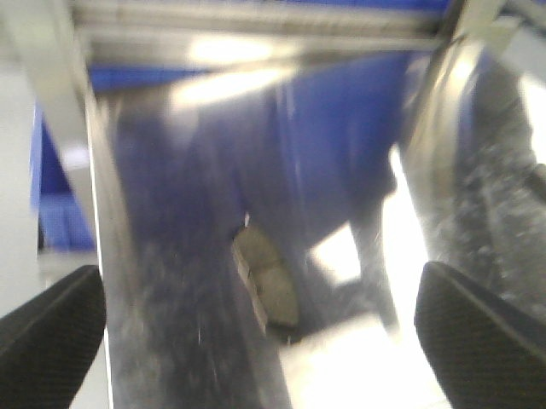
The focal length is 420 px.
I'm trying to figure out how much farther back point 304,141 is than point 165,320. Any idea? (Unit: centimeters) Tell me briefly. 16.4 centimeters farther.
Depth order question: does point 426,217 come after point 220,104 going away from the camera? nope
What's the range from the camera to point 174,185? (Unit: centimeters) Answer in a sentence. It's about 41.7 centimeters away.
